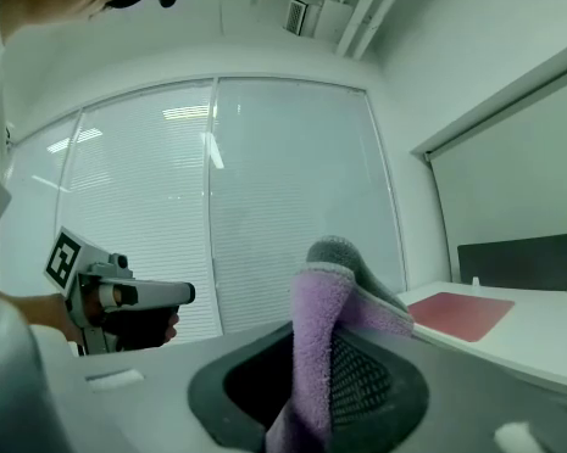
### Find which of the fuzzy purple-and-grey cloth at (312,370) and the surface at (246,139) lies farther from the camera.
The surface at (246,139).

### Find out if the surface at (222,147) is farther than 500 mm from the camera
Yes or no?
Yes.

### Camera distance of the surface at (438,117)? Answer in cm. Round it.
Roughly 93 cm.

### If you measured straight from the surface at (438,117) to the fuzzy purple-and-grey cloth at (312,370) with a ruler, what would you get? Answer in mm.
Roughly 1620 mm.

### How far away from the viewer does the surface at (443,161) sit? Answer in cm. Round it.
Roughly 108 cm.

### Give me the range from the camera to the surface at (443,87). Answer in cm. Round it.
Roughly 83 cm.

